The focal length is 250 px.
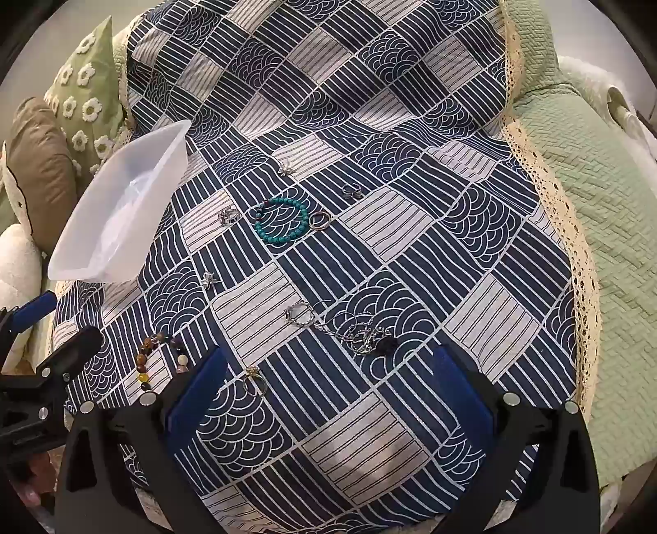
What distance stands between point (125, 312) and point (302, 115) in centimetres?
38.2

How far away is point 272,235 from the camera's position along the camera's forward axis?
0.835 ft

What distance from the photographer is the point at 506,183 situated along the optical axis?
0.23m

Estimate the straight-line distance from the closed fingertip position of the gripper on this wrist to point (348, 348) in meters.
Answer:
0.07

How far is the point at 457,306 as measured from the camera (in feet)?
0.65

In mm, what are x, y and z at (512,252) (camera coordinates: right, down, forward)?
(183, -21, 201)

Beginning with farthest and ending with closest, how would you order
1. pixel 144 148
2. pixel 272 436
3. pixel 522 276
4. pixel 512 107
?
pixel 144 148 > pixel 512 107 > pixel 522 276 > pixel 272 436

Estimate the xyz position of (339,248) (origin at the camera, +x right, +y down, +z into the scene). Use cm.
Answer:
(1.1, -2.4, 23.8)

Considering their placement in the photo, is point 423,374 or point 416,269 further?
point 416,269

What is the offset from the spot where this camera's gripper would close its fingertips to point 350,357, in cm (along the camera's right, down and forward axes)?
(1.7, 2.9, 6.3)

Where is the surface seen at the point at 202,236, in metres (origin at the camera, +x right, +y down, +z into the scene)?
(-0.143, -0.042, 0.263)

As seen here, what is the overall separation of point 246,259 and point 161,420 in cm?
19.9

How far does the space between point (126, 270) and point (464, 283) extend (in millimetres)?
358

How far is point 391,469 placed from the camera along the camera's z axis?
0.14 m

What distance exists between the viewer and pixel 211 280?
23.3 centimetres

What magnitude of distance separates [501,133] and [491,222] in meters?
0.20

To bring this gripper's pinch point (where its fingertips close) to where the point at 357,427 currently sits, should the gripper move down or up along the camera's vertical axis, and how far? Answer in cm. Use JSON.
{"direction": "down", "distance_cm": 8.0}

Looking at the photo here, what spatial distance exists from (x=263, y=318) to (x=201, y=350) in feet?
0.22

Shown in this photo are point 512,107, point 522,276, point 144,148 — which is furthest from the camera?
point 144,148

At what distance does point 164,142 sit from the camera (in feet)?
1.06

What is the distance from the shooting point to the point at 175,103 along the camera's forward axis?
12.86 inches

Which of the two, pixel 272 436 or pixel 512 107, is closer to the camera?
pixel 272 436

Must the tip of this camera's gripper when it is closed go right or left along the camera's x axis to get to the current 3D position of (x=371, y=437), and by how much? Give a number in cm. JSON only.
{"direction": "right", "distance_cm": 3.3}

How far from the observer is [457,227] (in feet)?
0.77

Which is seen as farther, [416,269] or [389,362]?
[416,269]

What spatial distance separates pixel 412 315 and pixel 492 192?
168 millimetres

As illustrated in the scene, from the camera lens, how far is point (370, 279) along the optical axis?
0.724 ft
